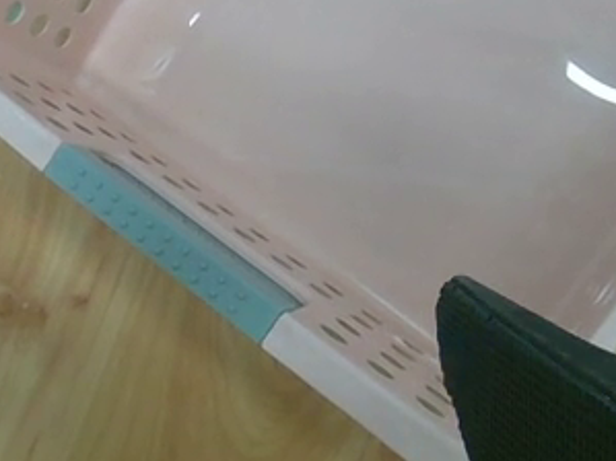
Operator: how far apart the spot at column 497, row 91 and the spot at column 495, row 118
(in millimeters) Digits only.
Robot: 9
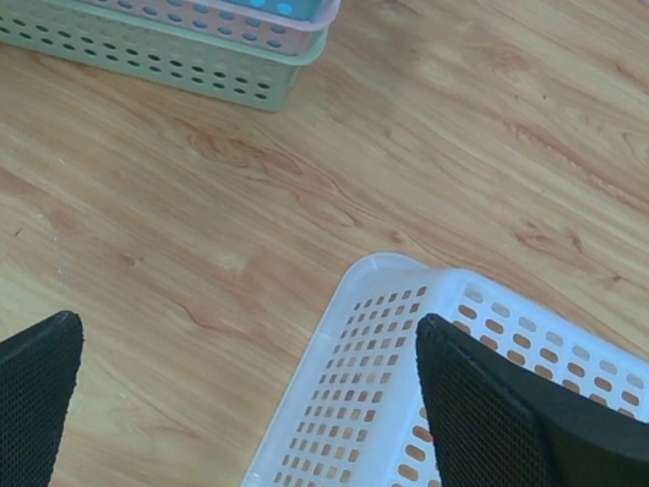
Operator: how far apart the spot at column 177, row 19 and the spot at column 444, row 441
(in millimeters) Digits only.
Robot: 297
